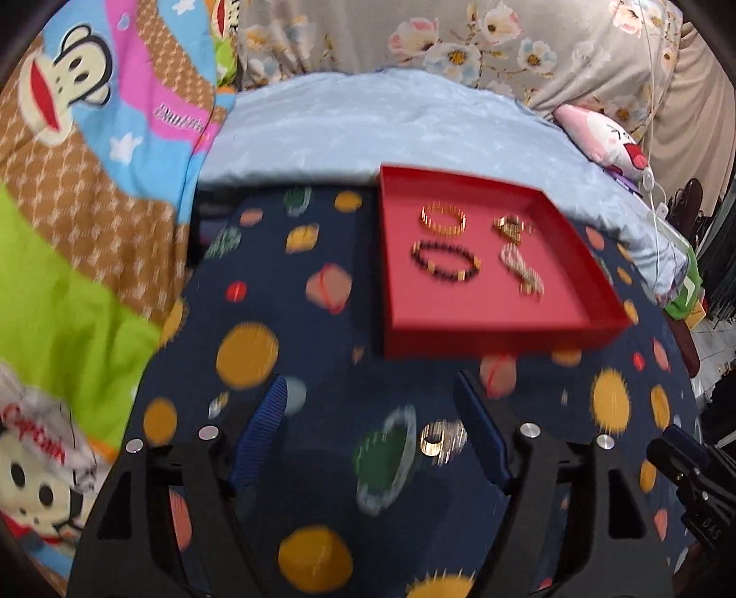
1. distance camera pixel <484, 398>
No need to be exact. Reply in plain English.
From the look of it, pixel <484, 398> is 9 cm from the camera.
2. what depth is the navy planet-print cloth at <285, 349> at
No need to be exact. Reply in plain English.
In this image, the depth of the navy planet-print cloth at <285, 349> is roughly 21 cm.
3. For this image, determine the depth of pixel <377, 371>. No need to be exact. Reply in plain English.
From the lens, pixel <377, 371> is about 20 cm away.
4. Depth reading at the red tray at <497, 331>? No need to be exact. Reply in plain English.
From the look of it, the red tray at <497, 331> is 18 cm from the camera.
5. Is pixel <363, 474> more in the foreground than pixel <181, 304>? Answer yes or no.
yes
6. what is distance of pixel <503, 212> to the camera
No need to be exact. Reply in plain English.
Seen from the camera, pixel <503, 212> lies at a depth of 36 cm.
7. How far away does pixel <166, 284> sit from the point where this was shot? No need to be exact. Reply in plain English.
The distance from the camera to pixel <166, 284> is 26 cm.
